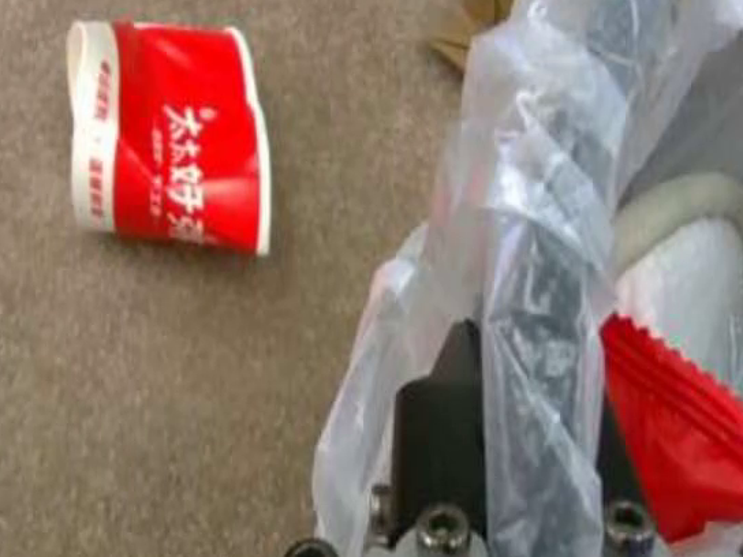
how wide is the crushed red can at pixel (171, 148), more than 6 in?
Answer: no
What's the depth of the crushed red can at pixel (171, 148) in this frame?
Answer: Close to 36.9 cm.
